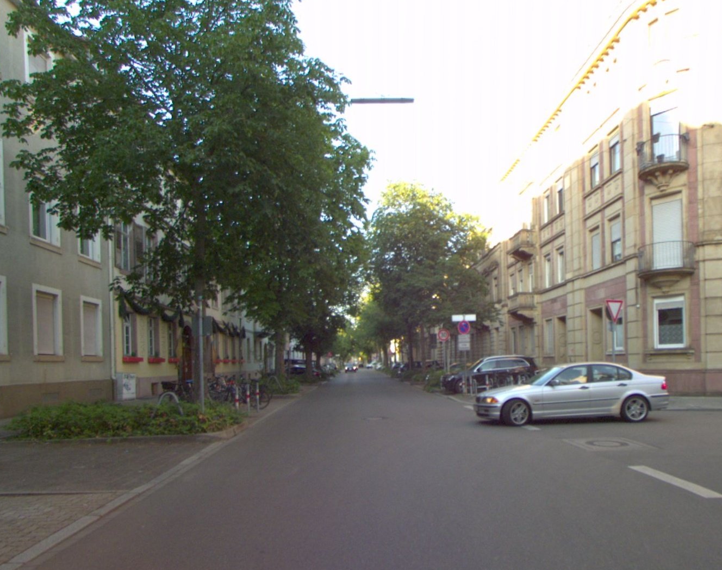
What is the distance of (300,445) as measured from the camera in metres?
9.70

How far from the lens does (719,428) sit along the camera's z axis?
970cm

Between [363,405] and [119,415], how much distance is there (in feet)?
30.7

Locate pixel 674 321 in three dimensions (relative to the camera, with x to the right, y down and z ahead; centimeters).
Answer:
(1335, 153, 1981)

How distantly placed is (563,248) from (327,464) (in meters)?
20.9

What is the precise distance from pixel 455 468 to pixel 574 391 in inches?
188

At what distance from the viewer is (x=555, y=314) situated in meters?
25.1

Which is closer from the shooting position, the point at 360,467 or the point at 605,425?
the point at 360,467

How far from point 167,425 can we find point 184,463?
2.00m

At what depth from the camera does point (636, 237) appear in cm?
1768

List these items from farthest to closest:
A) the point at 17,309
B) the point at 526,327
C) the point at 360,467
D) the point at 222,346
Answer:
the point at 222,346, the point at 526,327, the point at 17,309, the point at 360,467

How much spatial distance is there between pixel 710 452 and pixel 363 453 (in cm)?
584

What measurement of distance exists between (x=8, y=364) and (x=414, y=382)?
2429 centimetres

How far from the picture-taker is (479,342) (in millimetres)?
41167

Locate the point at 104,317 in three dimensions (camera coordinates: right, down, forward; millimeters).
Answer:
(-9441, 1360, 19523)

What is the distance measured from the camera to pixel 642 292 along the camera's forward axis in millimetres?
17240

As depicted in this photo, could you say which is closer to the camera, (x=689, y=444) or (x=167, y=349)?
(x=689, y=444)

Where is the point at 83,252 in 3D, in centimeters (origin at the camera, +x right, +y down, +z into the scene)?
(-992, -99, 1952)

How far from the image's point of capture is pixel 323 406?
1892 cm

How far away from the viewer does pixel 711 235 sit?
15732mm

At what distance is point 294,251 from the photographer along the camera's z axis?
12224mm

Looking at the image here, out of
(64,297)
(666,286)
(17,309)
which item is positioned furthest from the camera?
(64,297)

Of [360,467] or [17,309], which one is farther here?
[17,309]
